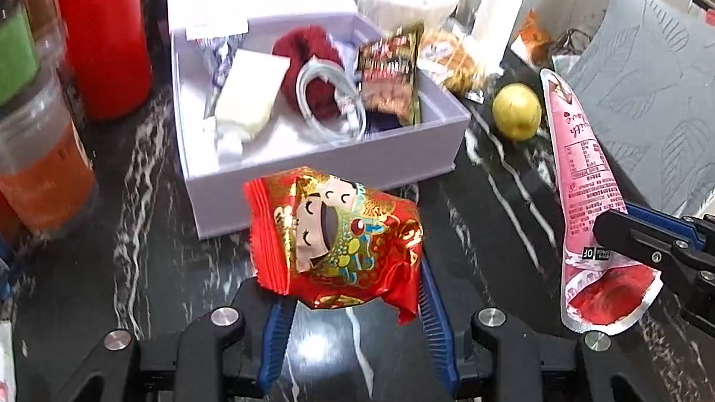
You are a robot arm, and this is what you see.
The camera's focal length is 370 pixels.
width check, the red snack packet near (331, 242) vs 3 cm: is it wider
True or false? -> True.
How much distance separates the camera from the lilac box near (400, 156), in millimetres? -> Estimated at 275 mm.
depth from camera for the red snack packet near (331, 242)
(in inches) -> Roughly 4.1 in.
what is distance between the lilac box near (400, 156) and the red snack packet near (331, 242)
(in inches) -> That's roughly 7.0 in.
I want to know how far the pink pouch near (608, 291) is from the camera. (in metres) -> It's about 0.141 m away.
